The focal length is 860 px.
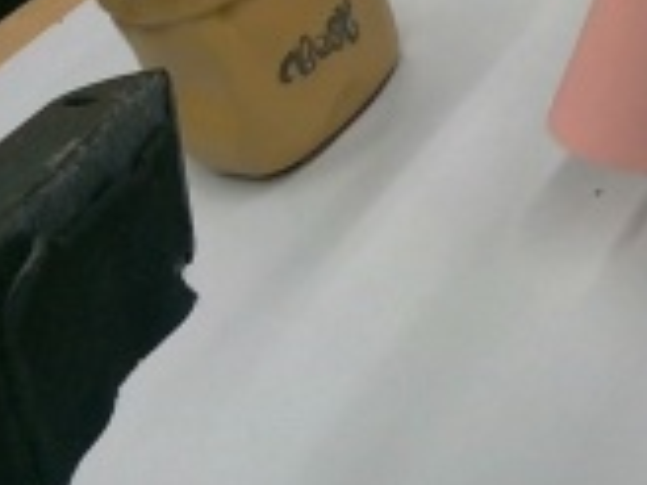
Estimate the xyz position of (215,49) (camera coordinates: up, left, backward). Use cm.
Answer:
(5.4, 2.9, -24.3)

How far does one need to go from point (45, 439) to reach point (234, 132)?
188 mm

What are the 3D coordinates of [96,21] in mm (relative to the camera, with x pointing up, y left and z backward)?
(103, 103, -412)

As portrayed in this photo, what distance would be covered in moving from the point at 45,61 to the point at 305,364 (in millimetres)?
245

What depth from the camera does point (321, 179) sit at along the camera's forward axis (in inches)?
10.51

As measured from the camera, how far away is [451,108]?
0.27 meters

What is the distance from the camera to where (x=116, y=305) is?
3.54 inches

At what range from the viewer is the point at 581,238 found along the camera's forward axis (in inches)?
8.25

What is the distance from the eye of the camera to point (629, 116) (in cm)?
18.4

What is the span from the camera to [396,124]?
271 millimetres

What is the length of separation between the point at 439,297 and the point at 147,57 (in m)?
0.11

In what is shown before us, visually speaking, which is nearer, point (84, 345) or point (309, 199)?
point (84, 345)

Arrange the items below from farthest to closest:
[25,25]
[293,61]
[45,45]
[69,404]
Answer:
[25,25]
[45,45]
[293,61]
[69,404]

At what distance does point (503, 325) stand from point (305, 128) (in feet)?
0.31

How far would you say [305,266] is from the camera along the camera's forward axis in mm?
245

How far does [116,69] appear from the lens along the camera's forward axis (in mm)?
371

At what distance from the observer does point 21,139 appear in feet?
0.29

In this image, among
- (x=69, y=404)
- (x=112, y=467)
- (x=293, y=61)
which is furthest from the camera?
(x=293, y=61)

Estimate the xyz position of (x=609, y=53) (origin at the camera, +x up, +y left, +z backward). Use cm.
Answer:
(4.2, -6.4, -18.3)

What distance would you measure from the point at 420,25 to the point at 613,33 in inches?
5.08

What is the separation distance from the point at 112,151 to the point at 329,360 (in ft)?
0.45

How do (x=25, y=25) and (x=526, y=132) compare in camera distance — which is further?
(x=25, y=25)

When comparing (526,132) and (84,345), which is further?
(526,132)
